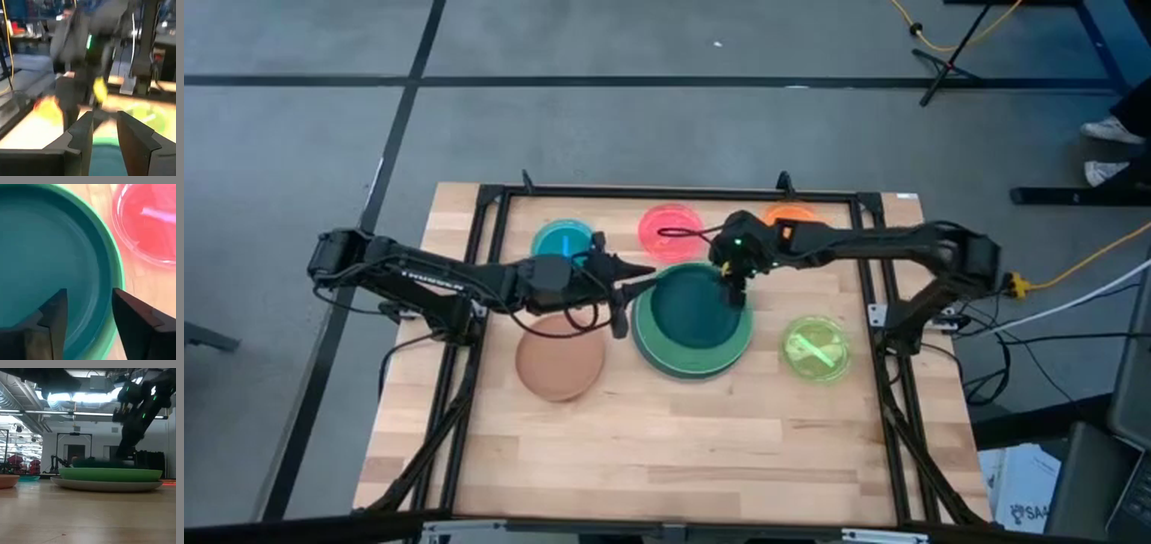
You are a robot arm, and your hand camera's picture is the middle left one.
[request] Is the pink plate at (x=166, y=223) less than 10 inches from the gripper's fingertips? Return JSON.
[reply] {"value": true}
